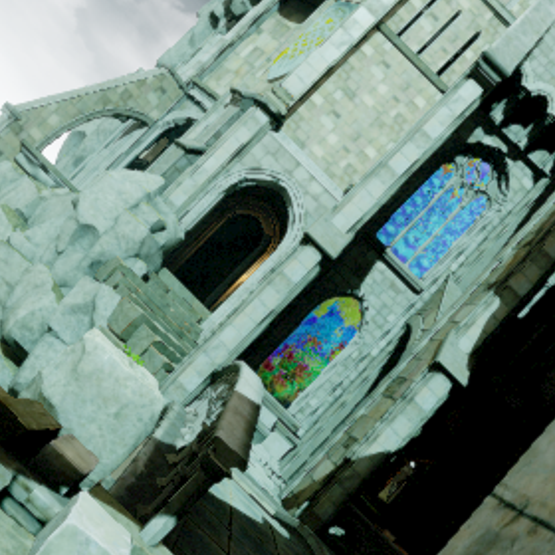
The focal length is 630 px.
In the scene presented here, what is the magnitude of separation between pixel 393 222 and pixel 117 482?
1742cm

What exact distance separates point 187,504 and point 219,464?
1.34 feet

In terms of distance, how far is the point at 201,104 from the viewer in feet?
90.2

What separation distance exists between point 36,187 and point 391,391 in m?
14.0

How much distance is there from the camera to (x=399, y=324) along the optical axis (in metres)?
20.8

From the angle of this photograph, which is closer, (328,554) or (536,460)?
(536,460)

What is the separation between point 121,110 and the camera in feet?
86.6

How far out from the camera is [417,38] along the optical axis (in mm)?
21973

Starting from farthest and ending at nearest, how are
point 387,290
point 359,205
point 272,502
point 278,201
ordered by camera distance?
point 278,201
point 387,290
point 359,205
point 272,502

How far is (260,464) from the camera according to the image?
61.2 feet

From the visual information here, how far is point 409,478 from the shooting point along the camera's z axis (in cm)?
4201

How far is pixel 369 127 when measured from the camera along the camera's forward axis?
21.5 m

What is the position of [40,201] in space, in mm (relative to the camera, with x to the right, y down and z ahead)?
(-7998, -2574, 21630)

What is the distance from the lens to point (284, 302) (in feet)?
48.0

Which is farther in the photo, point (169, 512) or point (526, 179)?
point (526, 179)

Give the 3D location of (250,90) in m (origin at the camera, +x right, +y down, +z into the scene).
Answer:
(-0.90, -6.43, 21.94)

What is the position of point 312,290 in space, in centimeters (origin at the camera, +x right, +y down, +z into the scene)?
(115, 43, 2078)

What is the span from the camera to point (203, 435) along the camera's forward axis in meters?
7.24

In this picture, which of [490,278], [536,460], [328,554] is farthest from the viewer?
[490,278]

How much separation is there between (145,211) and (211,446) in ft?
47.1

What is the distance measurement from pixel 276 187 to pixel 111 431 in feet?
33.6

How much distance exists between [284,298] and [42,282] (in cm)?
797
